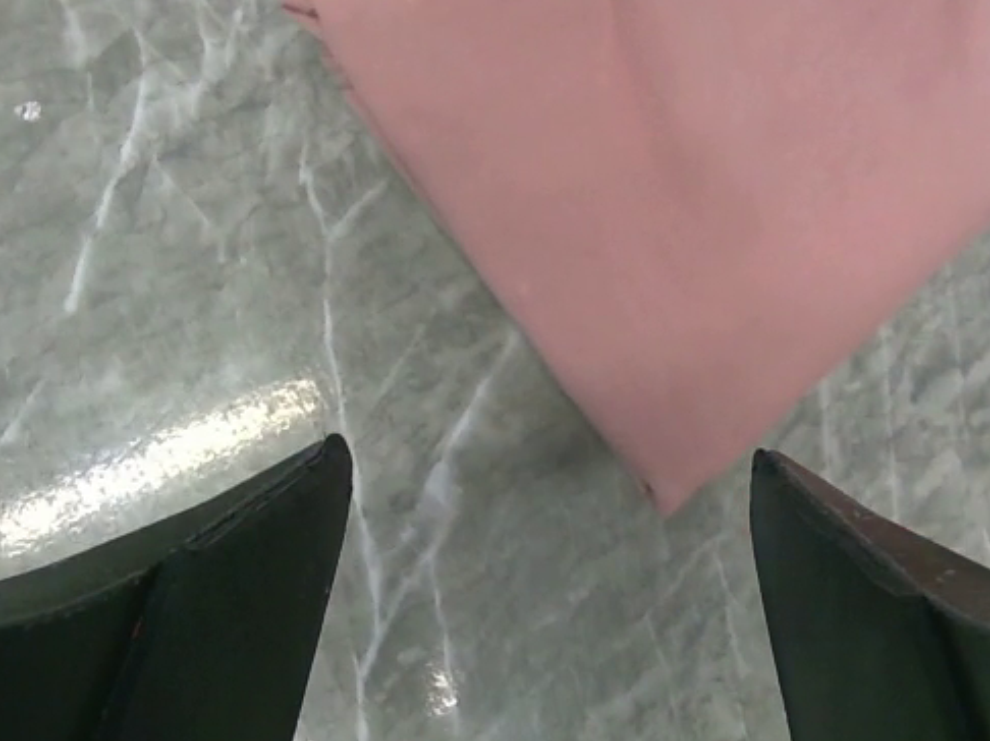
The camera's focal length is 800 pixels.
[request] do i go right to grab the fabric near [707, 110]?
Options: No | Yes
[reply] Yes
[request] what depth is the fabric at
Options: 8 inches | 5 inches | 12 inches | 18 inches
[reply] 12 inches
